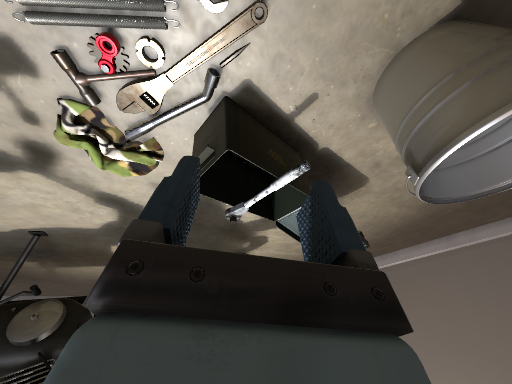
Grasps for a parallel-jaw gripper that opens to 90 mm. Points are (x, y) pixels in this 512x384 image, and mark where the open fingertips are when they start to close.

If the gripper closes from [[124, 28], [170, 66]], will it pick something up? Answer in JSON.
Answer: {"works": false, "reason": "blocked"}

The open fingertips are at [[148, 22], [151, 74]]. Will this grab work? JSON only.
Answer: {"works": false, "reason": "blocked"}

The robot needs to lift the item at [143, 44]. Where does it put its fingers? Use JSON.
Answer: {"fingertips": [[130, 47], [170, 55]]}

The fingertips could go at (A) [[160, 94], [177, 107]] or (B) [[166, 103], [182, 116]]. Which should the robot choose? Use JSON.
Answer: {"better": "B", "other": "finger_hits_object"}

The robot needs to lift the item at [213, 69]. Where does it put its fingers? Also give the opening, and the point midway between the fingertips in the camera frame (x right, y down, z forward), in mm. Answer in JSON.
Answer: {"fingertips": [[167, 102], [182, 117]], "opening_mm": 43, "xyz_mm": [-184, -186, 439]}

